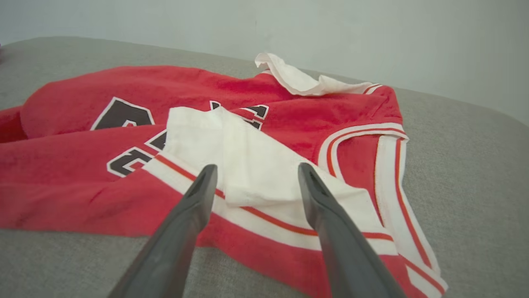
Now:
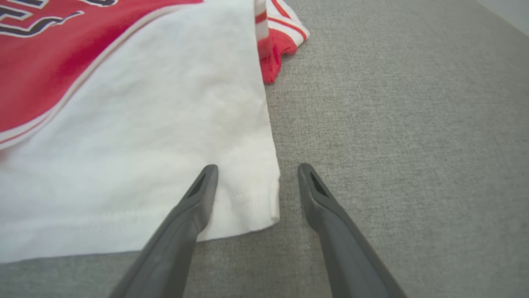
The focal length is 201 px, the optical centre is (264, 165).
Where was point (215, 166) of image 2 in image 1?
moved
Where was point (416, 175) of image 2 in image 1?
out of view
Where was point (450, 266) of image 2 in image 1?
out of view
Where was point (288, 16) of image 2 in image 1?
[424, 252]
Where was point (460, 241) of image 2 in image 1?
out of view
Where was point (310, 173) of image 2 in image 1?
on the gripper
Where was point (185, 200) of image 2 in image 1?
on the gripper
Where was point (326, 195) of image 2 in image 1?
on the gripper
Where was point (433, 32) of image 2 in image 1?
out of view
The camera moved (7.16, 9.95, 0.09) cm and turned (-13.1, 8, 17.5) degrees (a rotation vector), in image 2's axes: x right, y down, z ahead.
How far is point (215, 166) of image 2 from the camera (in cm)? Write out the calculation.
In image 1: it moved, so can't triangulate
Depth by eye ~ 9.7 cm
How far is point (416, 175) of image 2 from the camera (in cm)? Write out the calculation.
In image 1: out of view, so can't triangulate
Depth by eye ~ 10.0 cm
